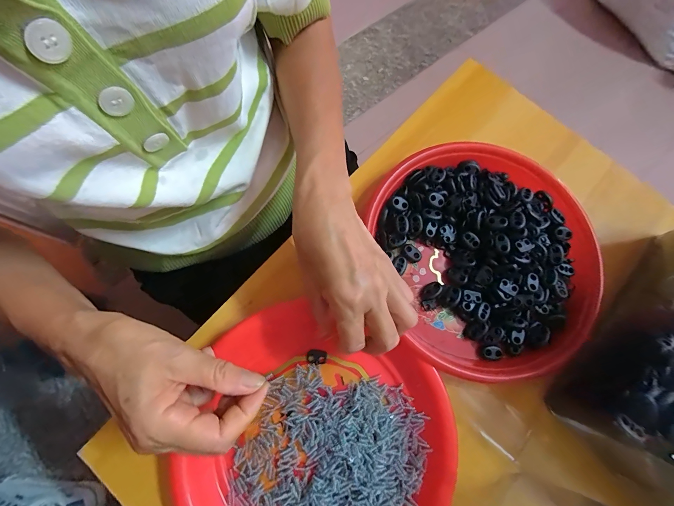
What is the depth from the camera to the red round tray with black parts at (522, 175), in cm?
32.4
